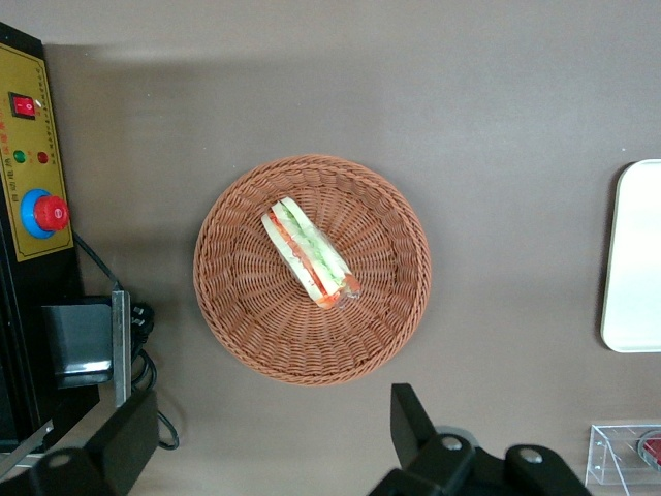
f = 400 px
[request] How far from the camera would you say the sandwich at <307, 253> is?
(1) 178.2 centimeters
(2) 88.5 centimeters
(3) 44.0 centimeters
(4) 358.8 centimeters
[reply] (3) 44.0 centimeters
[request] Is the tray at <631, 257> out past 68 centimeters from the camera?
(1) No
(2) Yes
[reply] (1) No
[request] So how far away from us is the basket at <238, 320> in this picture?
(1) 53.3 centimeters
(2) 26.0 centimeters
[reply] (1) 53.3 centimeters
